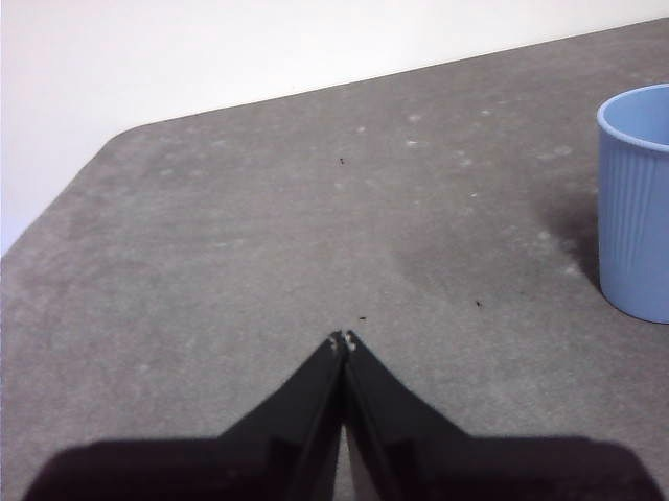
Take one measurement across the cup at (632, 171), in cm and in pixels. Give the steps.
True span ≈ 12.1 cm
Edge pixels: (632, 90), (632, 315)
Apparent span = 315 − 90 = 225 px
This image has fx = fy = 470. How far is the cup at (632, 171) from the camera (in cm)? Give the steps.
Distance = focal length × true span ÷ apparent span = 470 × 12.1 ÷ 225 = 25.3 cm
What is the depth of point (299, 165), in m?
0.516
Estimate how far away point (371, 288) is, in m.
0.327
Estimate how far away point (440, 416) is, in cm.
8.6
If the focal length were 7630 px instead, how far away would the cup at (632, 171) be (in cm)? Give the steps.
Distance = focal length × true span ÷ apparent span = 7630 × 12.1 ÷ 225 = 410.3 cm
